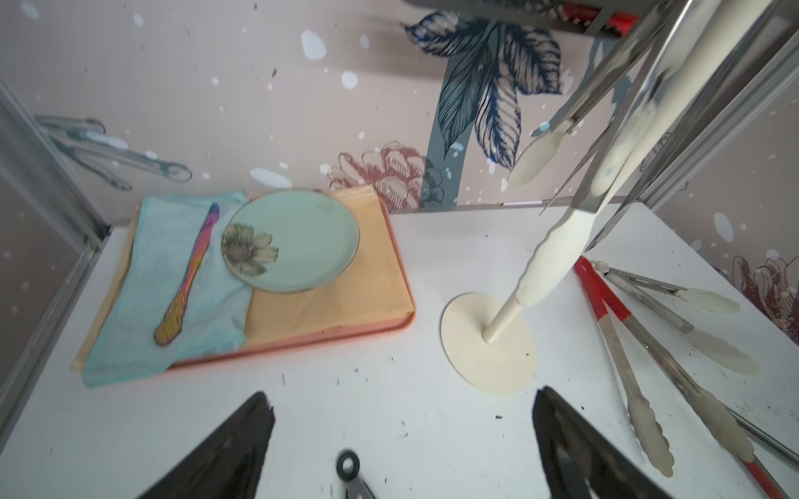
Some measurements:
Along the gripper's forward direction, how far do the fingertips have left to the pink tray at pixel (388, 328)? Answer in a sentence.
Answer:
To be level with the pink tray at pixel (388, 328), the gripper must still advance 23.1 cm.
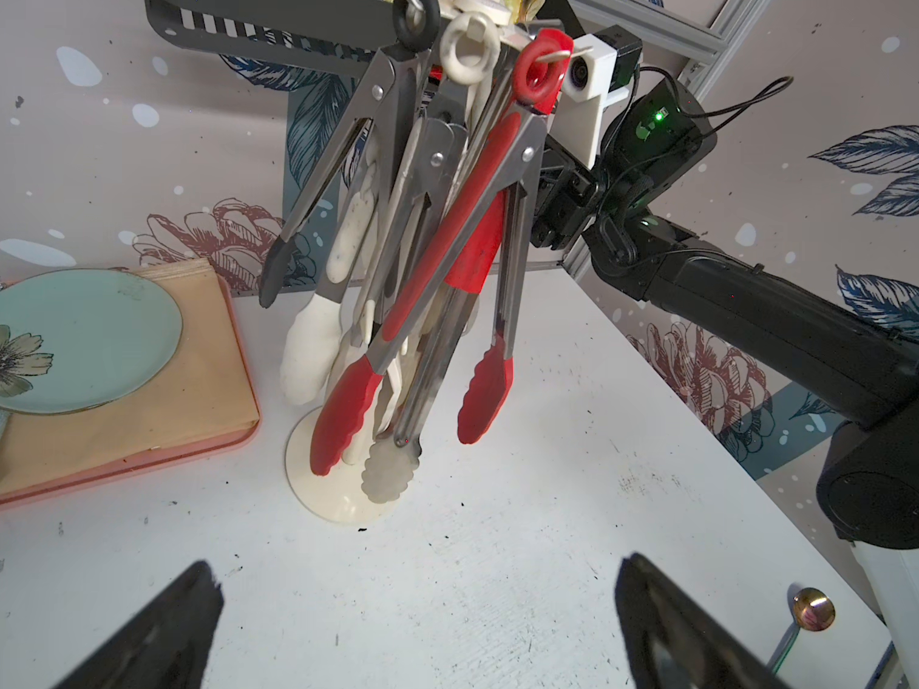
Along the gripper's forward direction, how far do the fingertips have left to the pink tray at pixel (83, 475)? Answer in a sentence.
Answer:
To be level with the pink tray at pixel (83, 475), the gripper must still advance 22.2 cm.
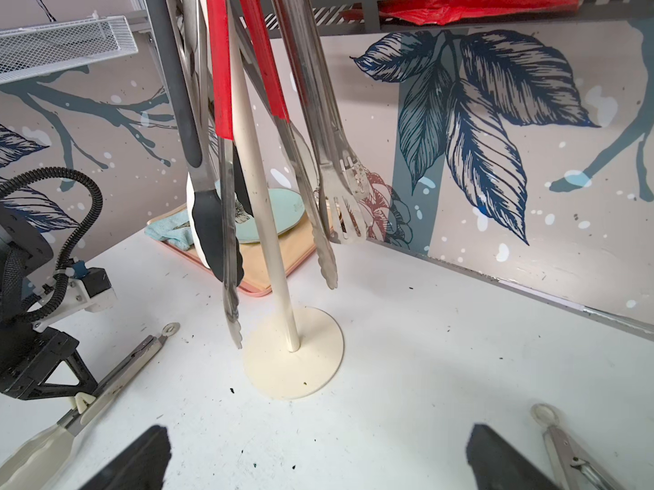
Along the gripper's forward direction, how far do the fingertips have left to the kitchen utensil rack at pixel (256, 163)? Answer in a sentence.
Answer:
To be level with the kitchen utensil rack at pixel (256, 163), the gripper must still advance 21.3 cm.
